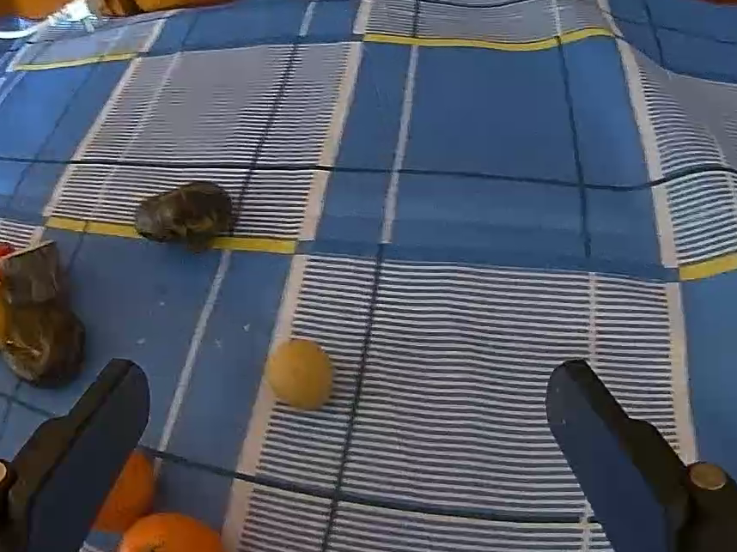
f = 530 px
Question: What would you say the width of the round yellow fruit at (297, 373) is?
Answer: 2.6 cm

